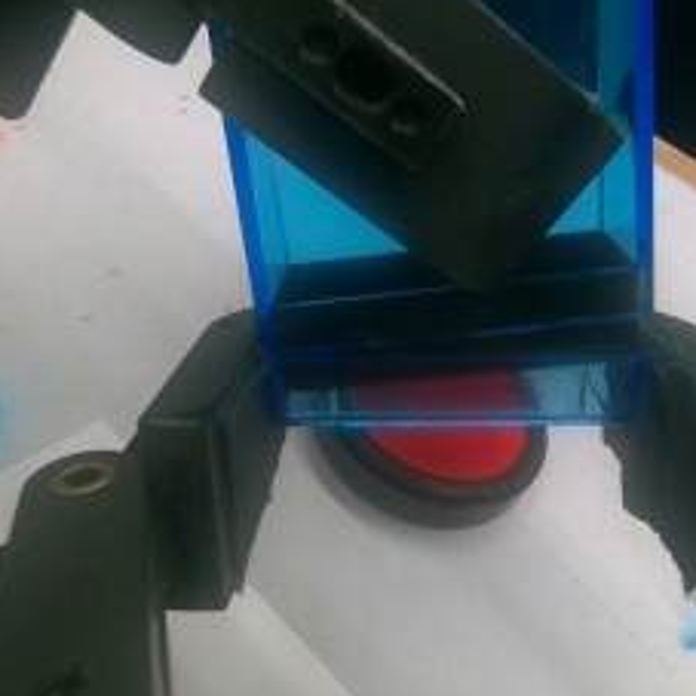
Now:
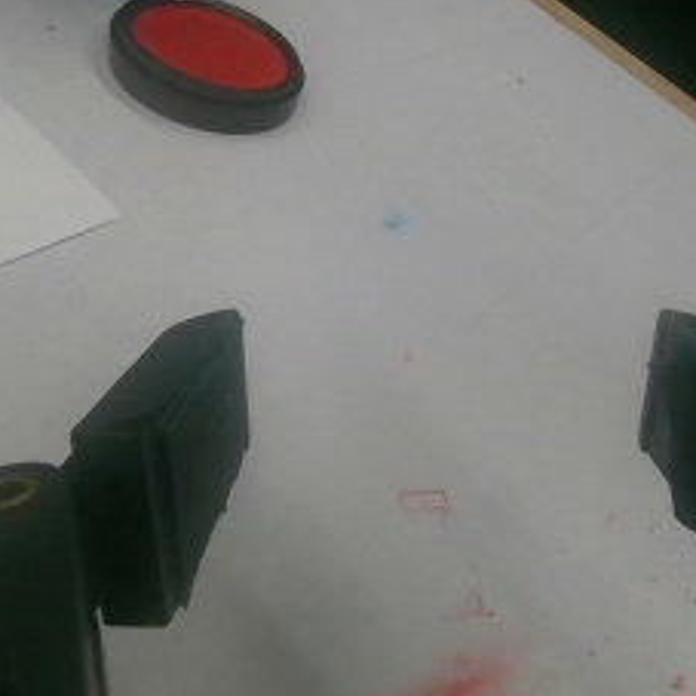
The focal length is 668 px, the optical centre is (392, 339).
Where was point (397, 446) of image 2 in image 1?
out of view
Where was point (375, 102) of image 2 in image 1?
hidden
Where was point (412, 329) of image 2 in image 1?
out of view
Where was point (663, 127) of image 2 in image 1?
out of view
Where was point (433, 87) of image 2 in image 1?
hidden
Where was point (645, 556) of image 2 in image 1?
out of view
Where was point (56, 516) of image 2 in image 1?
on the gripper
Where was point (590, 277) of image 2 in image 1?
out of view
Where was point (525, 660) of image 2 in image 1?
out of view
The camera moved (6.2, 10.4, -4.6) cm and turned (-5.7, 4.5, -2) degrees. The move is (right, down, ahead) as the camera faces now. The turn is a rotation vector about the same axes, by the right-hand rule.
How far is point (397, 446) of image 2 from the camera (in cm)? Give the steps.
In image 1: out of view, so can't triangulate
Depth ≈ 17.5 cm
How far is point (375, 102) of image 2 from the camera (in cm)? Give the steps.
In image 1: hidden, so can't triangulate
Depth ≈ 28.1 cm
